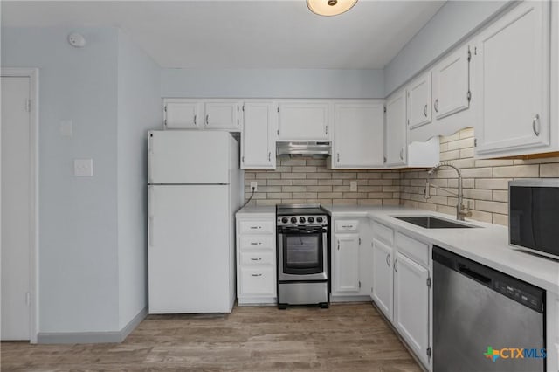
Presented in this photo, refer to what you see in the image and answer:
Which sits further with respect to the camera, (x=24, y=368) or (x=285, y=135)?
(x=285, y=135)

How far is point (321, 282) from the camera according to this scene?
9.46 feet

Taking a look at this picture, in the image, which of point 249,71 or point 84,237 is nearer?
point 84,237

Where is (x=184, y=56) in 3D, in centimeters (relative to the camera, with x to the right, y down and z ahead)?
(-97, -133, 288)

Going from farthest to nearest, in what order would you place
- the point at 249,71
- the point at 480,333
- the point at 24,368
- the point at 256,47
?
the point at 249,71, the point at 256,47, the point at 24,368, the point at 480,333

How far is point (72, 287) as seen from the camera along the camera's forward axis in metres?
2.29

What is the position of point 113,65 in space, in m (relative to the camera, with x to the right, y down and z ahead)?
(-1.36, -0.99, 2.30)

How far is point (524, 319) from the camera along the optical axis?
1052 mm

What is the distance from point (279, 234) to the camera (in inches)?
114

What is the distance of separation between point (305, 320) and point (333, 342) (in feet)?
1.33

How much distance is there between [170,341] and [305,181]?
7.28ft

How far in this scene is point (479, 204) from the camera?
2176mm

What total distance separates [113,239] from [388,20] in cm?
282

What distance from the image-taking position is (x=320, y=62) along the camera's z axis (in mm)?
3027

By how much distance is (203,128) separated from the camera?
3213mm

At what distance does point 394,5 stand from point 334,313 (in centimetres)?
267

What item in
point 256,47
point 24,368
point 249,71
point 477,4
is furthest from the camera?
point 249,71

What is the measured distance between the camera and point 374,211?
9.47ft

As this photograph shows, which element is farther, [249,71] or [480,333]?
[249,71]

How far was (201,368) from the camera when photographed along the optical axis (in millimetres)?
1961

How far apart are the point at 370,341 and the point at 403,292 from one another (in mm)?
521

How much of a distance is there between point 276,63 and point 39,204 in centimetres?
255

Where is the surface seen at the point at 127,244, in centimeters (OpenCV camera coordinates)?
(-132, 51, 244)
